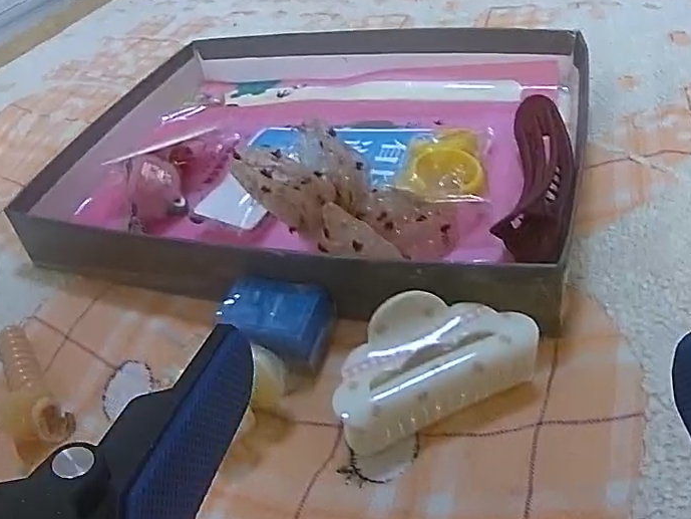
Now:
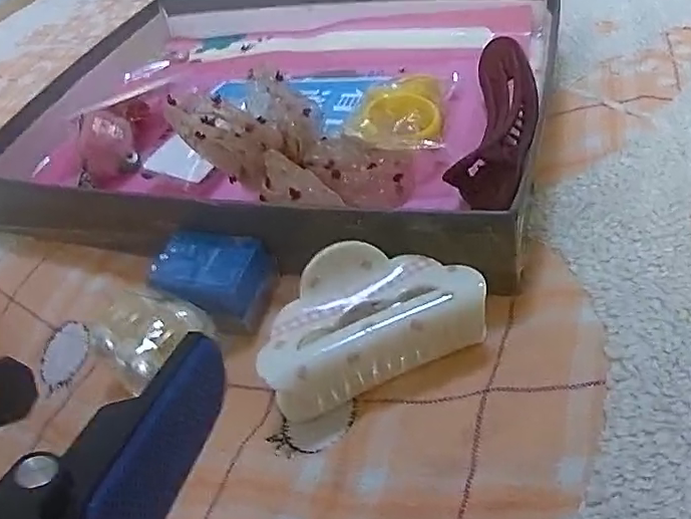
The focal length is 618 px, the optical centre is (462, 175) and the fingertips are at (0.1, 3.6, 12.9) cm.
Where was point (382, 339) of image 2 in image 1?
[447, 380]
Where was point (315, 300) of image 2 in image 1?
[382, 345]
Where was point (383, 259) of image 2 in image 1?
[443, 307]
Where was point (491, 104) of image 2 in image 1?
[528, 159]
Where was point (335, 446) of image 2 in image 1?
[403, 476]
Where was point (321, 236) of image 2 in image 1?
[385, 286]
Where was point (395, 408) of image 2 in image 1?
[456, 440]
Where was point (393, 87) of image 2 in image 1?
[435, 141]
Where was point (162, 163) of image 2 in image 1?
[213, 209]
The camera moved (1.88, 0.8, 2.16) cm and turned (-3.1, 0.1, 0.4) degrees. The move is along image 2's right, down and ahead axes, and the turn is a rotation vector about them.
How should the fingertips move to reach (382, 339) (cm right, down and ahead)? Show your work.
Same point in image 1: (447, 380)
Lens distortion: small
Corrected for the turn = (447, 380) rotated by (3.1, -0.1, -0.4) degrees = (447, 344)
Disparity in x = 447 − 382 = 65 px
Pixels from centre = 447 − 462 = -15 px
Depth = (focal length × move right − pixels from centre × move ahead) / disparity = (618 × 1.88 − (-15) × 2.16) / 65 = (1161.84 − (-32.4)) / 65 = 1194.24 / 65 = 18.4 cm
Right of the camera = (x − centre x) × depth / focal length = (382 − 462) × 18.4 / 618 = -2.4 cm
Down from the camera = (y − centre y) × depth / focal length = (339 − 175) × 18.4 / 618 = 4.9 cm
Offset = (right, down, depth) − fingertips = (-2.4, 4.9, 18.4) − (0.1, 3.6, 12.9) = (-2.5, 1.3, 5.5) cm
Between the fingers? no
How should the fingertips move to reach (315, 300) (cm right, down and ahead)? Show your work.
Same point in image 1: (382, 345)
Lens distortion: small
Corrected for the turn = (382, 345) rotated by (3.1, -0.1, -0.4) degrees = (383, 310)
Disparity in x = 383 − 315 = 68 px
Pixels from centre = 383 − 462 = -79 px
Depth = (focal length × move right − pixels from centre × move ahead) / disparity = (618 × 1.88 − (-79) × 2.16) / 68 = (1161.84 − (-170.64)) / 68 = 1332.48 / 68 = 19.6 cm
Right of the camera ≈ -4.8 cm
Down from the camera ≈ 4.1 cm
Offset = (right, down, depth) − fingertips = (-4.8, 4.1, 19.6) − (0.1, 3.6, 12.9) = (-4.9, 0.5, 6.7) cm
Between the fingers? no
